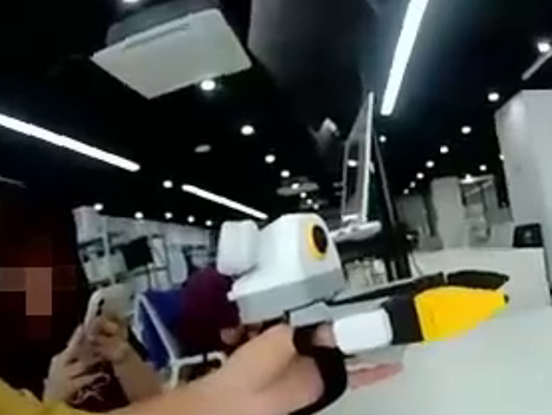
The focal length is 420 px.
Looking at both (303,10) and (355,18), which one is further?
(303,10)

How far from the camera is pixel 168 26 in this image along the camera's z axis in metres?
2.525

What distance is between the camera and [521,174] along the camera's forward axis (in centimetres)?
437.0

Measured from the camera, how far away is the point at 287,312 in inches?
10.71

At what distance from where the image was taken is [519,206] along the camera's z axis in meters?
4.440

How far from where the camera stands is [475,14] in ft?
10.422

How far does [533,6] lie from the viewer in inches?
113.90

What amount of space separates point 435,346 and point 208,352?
158.1 cm

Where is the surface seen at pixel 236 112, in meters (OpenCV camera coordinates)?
(-0.490, -1.072, 4.722)

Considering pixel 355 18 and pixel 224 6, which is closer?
pixel 355 18

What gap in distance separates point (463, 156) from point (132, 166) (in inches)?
176.46

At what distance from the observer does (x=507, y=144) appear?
4.648 m

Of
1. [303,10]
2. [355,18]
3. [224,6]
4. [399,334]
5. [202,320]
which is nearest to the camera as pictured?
[399,334]

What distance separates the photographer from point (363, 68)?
806mm

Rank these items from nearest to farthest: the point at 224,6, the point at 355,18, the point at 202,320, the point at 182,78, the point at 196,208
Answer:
the point at 355,18 → the point at 202,320 → the point at 224,6 → the point at 182,78 → the point at 196,208

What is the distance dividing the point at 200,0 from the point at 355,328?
2.751m

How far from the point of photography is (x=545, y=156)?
3.976 m

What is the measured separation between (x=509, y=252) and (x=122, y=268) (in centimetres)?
491.5

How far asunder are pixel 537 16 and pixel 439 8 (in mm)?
906

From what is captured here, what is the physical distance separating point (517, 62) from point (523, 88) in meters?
0.653

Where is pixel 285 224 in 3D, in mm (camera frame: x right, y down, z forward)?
(7, 11, 283)

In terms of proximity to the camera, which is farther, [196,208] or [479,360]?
[196,208]

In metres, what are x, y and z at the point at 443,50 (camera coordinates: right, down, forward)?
(1.522, -1.645, 3.819)
